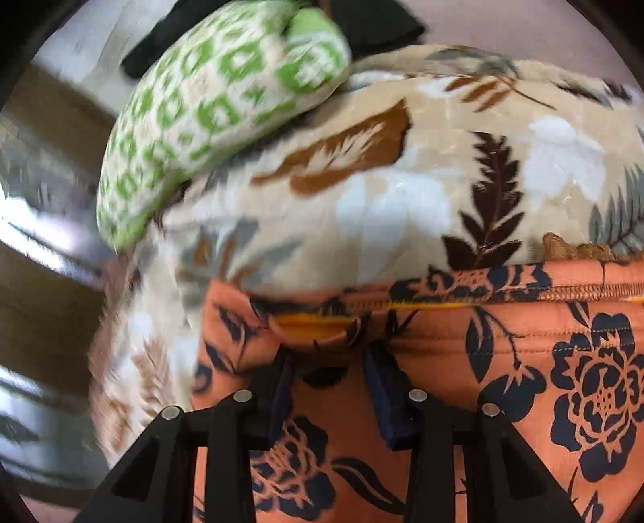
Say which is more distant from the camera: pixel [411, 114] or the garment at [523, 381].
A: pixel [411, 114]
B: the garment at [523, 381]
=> A
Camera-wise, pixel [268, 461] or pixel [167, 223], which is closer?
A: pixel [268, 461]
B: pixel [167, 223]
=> A
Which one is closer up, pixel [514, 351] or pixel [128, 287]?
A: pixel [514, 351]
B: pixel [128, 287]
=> A
